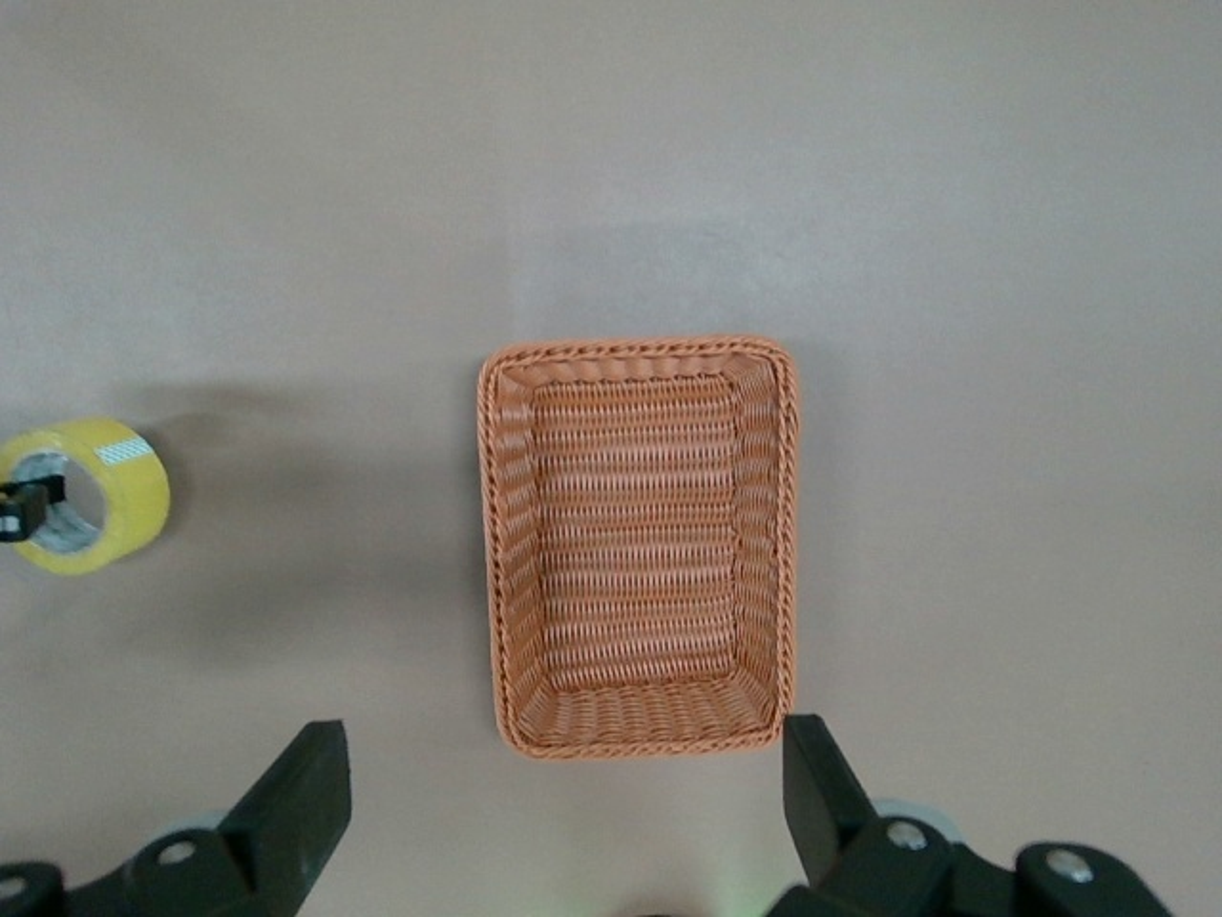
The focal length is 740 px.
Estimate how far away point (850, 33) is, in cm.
58.0
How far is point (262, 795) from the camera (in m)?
0.118
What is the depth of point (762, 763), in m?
0.675
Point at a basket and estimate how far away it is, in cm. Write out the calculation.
Pixel: (638, 547)
Opposite edges: (635, 342), (647, 753)
Size in pixels = √((647 - 635)² + (753 - 342)²) = 411 px
True size ≈ 33.5 cm
Depth = focal length × true size / size in pixels = 740 × 33.5 / 411 = 60.3 cm
